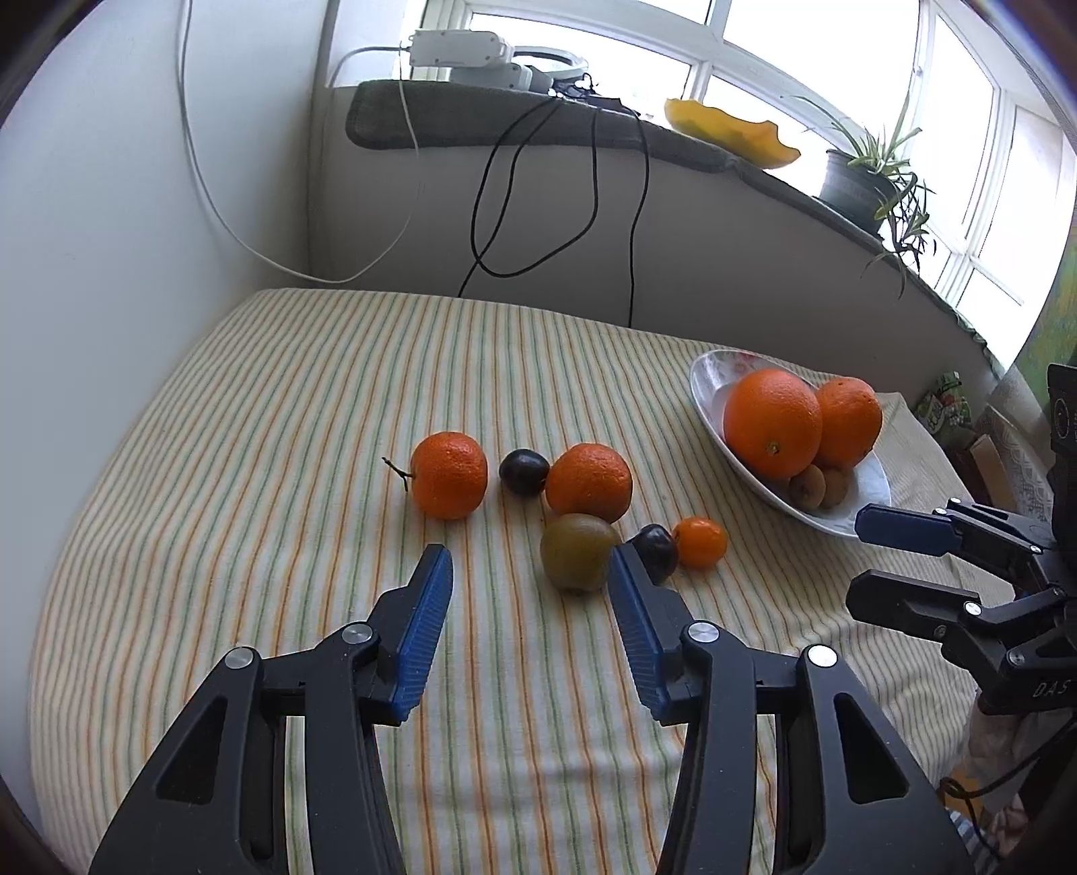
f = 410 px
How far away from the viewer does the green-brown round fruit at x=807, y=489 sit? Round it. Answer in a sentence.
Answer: Measured from the camera, the green-brown round fruit at x=807, y=489 is 8 inches away.
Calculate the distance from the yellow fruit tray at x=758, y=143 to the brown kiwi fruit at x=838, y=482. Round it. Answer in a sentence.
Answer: Measured point to point, the yellow fruit tray at x=758, y=143 and the brown kiwi fruit at x=838, y=482 are 16 inches apart.
